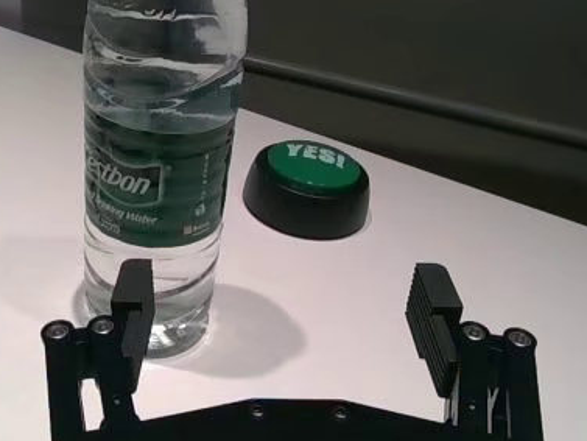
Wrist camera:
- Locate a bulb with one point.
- I'd need a view that shows the bulb, and this one doesn't.
